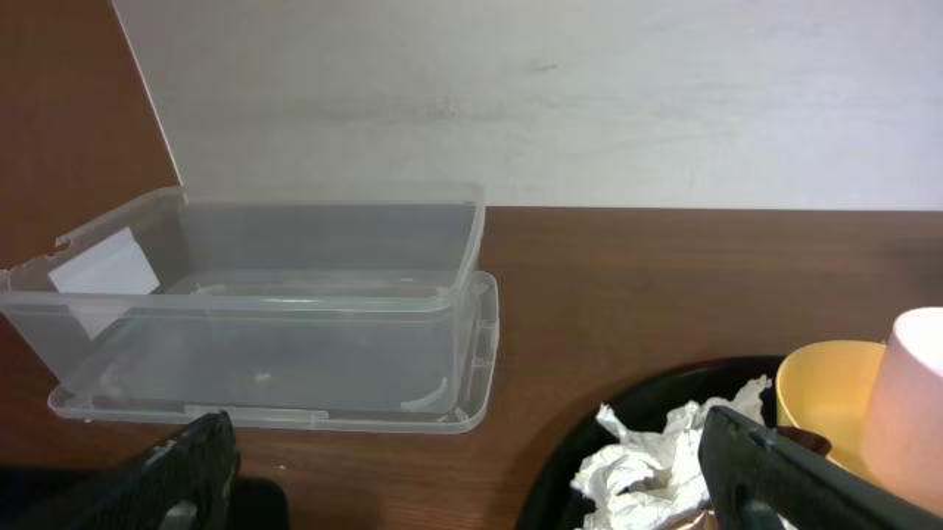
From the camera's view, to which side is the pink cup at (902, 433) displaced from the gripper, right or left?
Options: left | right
right
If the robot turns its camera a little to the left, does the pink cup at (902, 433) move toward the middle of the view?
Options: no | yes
no
